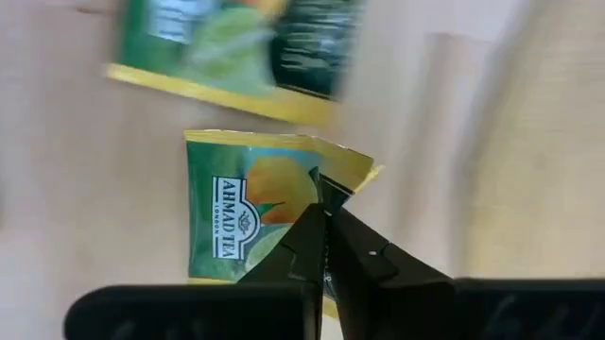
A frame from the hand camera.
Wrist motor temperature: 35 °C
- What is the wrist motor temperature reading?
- 35 °C
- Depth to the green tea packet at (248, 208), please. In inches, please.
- 4.3 inches
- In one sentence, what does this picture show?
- A black gripper is at a green and yellow Ahmad Tea packet on a light surface, with a second similar packet behind it.
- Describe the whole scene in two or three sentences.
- Two green and yellow packets lie on a pale surface, and the nearer one is labelled Ahmad Tea London with a picture of fruit on it. A black gripper reaches in from the bottom of the view, with its tip over the nearer packet. On the right is a blurry, pale tan object with a curved edge.
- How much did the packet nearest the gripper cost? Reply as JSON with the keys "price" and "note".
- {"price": null, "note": "The price can't be told from the photo."}
